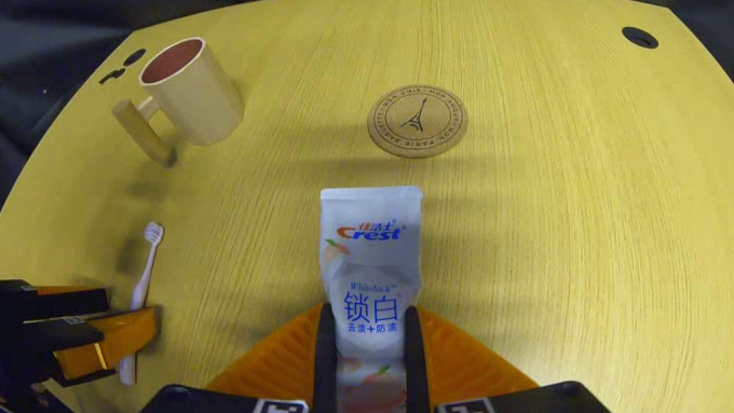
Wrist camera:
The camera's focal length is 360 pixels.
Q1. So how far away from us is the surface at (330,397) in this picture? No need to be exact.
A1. 8 cm.

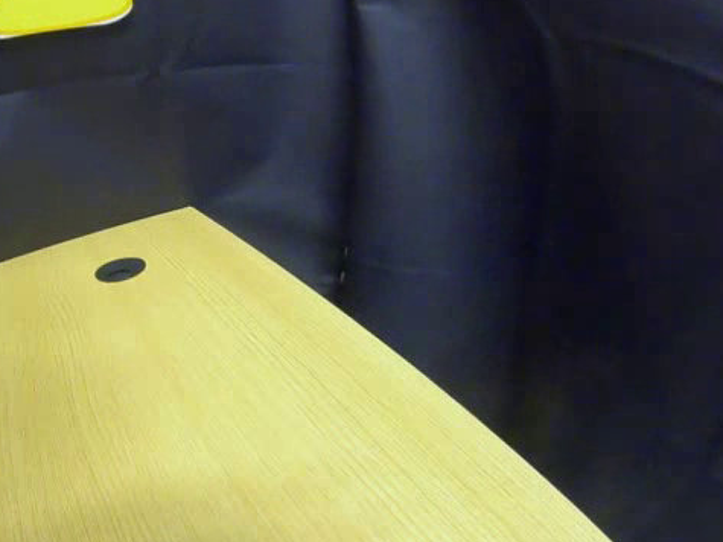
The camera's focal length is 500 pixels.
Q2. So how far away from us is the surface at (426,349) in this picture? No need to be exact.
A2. 63 cm.

